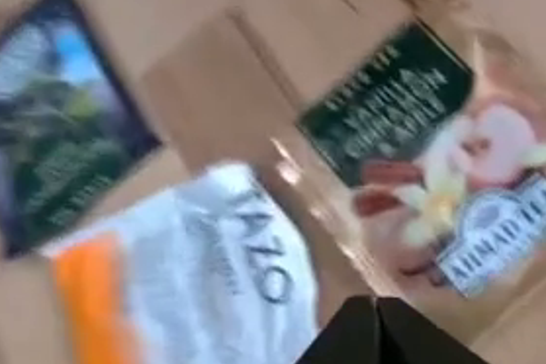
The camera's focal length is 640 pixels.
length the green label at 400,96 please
4 centimetres

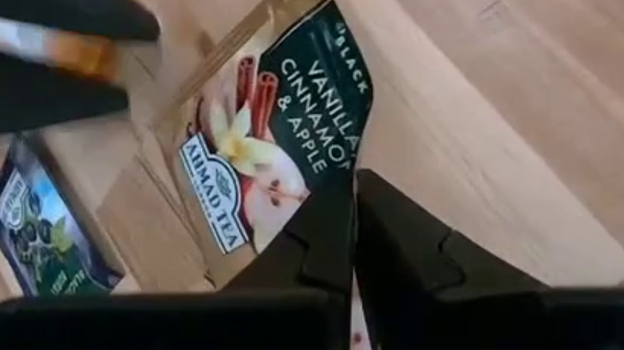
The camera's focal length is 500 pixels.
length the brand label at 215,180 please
3 centimetres

